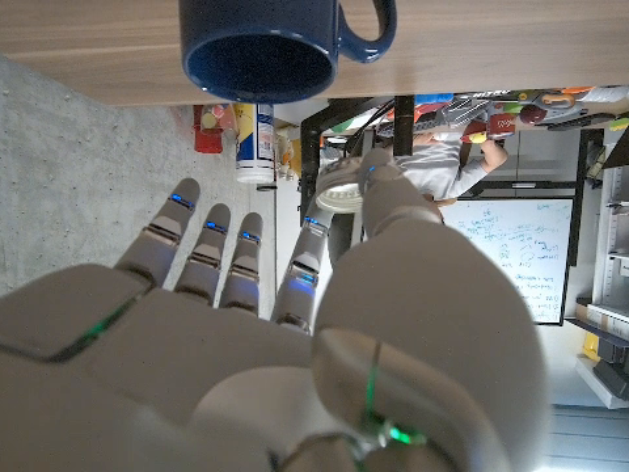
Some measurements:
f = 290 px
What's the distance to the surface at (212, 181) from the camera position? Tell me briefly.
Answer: From the lens, the surface at (212, 181) is about 98.2 cm away.
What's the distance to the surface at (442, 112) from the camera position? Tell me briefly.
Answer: From the lens, the surface at (442, 112) is about 82.5 cm away.
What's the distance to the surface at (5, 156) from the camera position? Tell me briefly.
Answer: From the lens, the surface at (5, 156) is about 33.4 cm away.
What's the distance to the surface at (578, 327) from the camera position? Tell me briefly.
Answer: From the lens, the surface at (578, 327) is about 215.1 cm away.
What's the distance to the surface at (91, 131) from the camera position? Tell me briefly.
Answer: From the lens, the surface at (91, 131) is about 46.6 cm away.
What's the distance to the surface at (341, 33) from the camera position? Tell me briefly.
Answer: From the lens, the surface at (341, 33) is about 15.9 cm away.
